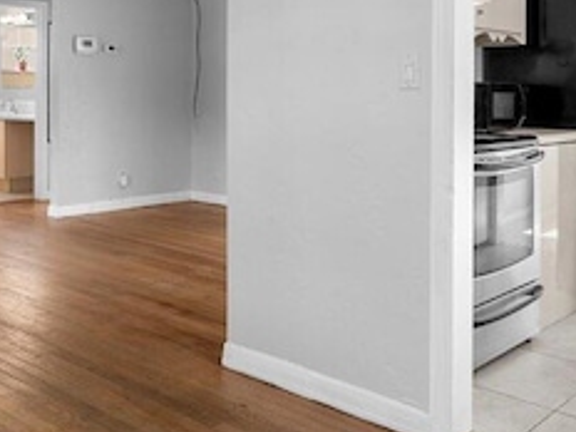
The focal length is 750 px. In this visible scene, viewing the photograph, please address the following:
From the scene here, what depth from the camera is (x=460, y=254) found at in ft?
8.33

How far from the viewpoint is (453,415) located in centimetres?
258

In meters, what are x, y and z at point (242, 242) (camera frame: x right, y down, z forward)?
(-0.19, 0.09, 3.19)

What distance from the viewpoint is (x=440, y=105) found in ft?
8.04

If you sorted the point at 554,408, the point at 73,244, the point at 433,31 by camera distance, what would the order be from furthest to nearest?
the point at 73,244 → the point at 554,408 → the point at 433,31

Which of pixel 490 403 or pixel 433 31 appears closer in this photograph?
pixel 433 31

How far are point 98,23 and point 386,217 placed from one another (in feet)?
17.4

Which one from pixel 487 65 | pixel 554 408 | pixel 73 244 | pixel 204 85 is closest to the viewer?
pixel 554 408

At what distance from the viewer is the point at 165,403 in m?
2.93

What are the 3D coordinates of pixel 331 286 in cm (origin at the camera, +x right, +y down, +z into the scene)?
(16, 25, 286)

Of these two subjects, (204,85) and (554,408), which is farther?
(204,85)

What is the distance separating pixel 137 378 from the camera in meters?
3.17

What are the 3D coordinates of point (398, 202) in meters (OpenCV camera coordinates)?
(0.38, -0.06, 2.62)

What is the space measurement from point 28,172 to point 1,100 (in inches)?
67.9

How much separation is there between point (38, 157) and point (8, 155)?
34cm

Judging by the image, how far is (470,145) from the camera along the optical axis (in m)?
2.52

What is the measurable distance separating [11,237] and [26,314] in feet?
7.68

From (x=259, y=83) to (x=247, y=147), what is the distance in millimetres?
278

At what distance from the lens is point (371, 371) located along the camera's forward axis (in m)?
2.78

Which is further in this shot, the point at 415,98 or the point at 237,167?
the point at 237,167

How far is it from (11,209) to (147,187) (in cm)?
139

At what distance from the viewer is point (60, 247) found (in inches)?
227

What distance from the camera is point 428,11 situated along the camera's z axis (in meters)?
2.42
